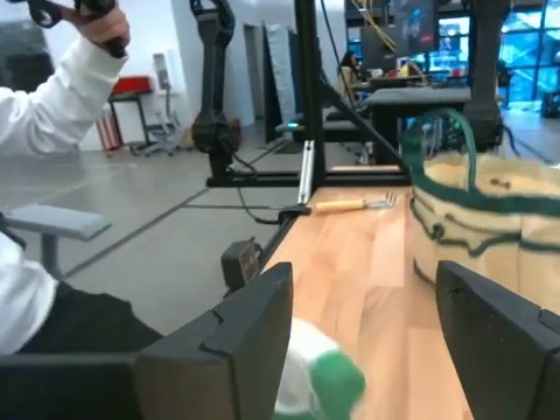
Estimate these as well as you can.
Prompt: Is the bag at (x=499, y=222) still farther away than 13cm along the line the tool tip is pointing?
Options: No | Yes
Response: Yes

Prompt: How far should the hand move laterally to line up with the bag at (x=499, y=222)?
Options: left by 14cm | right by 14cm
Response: right by 14cm

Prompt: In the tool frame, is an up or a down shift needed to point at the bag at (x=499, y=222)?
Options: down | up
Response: down

